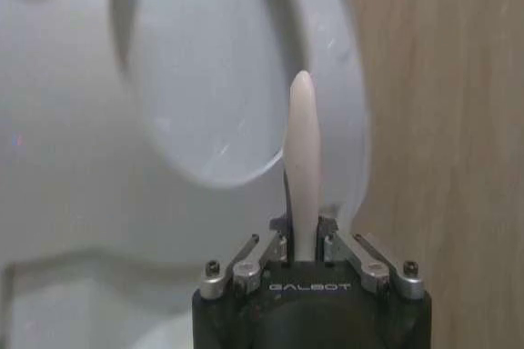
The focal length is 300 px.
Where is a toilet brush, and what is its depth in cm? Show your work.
Position in the image: (304, 158)
Edges: (285, 166), (320, 166)
Size in the image = 320 − 285 = 35 px
Actual size ≈ 2.0 cm
Distance = focal length × actual size ÷ size in the image = 300 × 2.0 ÷ 35 = 17.1 cm
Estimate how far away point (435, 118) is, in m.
0.589
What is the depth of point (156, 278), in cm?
28.3
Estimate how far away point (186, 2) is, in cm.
34.2
